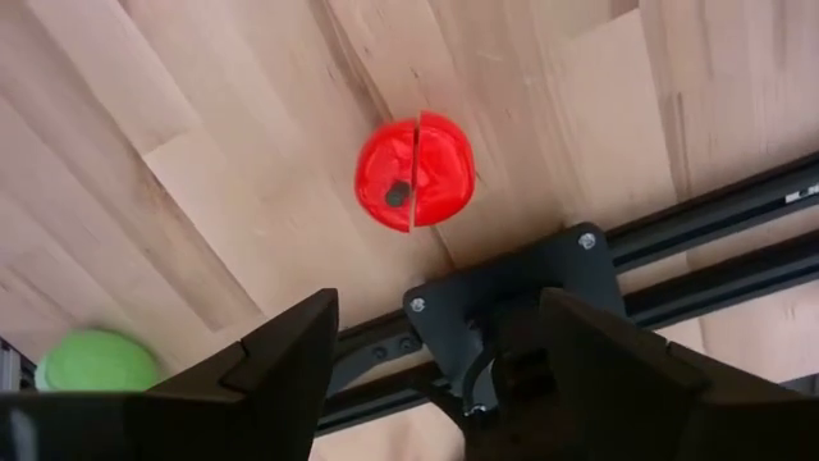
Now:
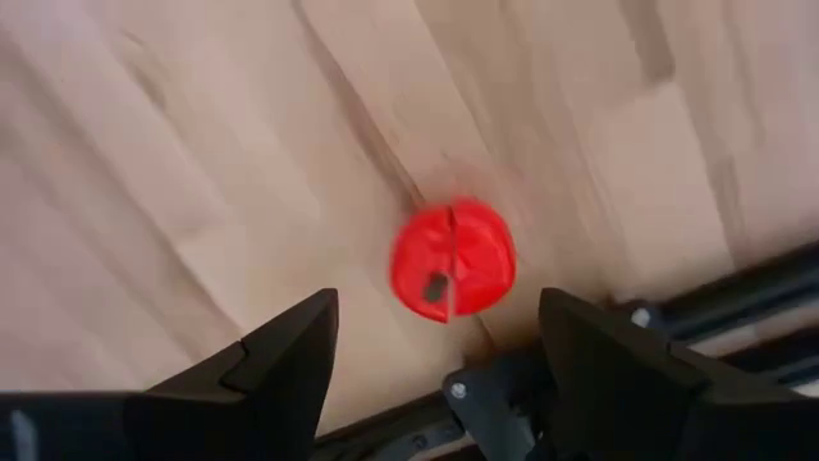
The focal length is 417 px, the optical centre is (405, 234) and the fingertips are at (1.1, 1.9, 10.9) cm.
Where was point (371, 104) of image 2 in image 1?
[344, 16]
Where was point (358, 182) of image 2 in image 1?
[329, 96]
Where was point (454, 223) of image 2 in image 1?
[418, 134]
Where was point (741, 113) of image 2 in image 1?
[694, 51]
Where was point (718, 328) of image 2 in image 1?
[656, 253]
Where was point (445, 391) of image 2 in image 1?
[405, 304]
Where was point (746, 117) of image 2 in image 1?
[699, 55]
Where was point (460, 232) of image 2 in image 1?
[423, 142]
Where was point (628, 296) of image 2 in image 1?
[578, 222]
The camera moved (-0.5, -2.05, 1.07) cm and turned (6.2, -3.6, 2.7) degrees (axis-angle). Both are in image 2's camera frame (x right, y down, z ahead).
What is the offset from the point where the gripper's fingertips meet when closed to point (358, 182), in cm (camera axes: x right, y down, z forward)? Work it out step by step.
Match in image 1: (329, 96)
Lens distortion: small
With the camera's turn undone = (329, 96) rotated by (-6.2, 3.6, -2.7) degrees = (352, 149)
Parallax in y = 149 - 182 = -33 px
Pixels from centre = 149 - 234 = -85 px
Depth = (focal length * move down - pixels from centre * move ahead) / parallax = (417 * (-2.05) - (-85) * 1.07) / (-33) = (-854.85 - (-90.95)) / (-33) = -763.9 / (-33) = 23.1 cm
Right of the camera = (x - centre x) * depth / focal length = (358 - 405) * 23.1 / 417 = -2.6 cm
Down from the camera = (y - centre y) * depth / focal length = (182 - 234) * 23.1 / 417 = -2.9 cm
Offset = (right, down, depth) - fingertips = (-2.6, -2.9, 23.1) - (1.1, 1.9, 10.9) = (-3.7, -4.8, 12.2) cm
Is that point where the fingertips would close? no
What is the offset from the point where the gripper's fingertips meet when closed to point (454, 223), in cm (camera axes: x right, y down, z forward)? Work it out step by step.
Match in image 1: (418, 134)
Lens distortion: small
With the camera's turn undone = (418, 134) rotated by (-6.2, 3.6, -2.7) degrees = (440, 179)
Parallax in y = 179 - 223 = -44 px
Pixels from centre = 179 - 234 = -55 px
Depth = (focal length * move down - pixels from centre * move ahead) / parallax = (417 * (-2.05) - (-55) * 1.07) / (-44) = (-854.85 - (-58.85)) / (-44) = -796 / (-44) = 18.1 cm
Right of the camera = (x - centre x) * depth / focal length = (454 - 405) * 18.1 / 417 = 2.1 cm
Down from the camera = (y - centre y) * depth / focal length = (223 - 234) * 18.1 / 417 = -0.5 cm
Offset = (right, down, depth) - fingertips = (2.1, -0.5, 18.1) - (1.1, 1.9, 10.9) = (1.0, -2.4, 7.2) cm
Is that point where the fingertips would close? no
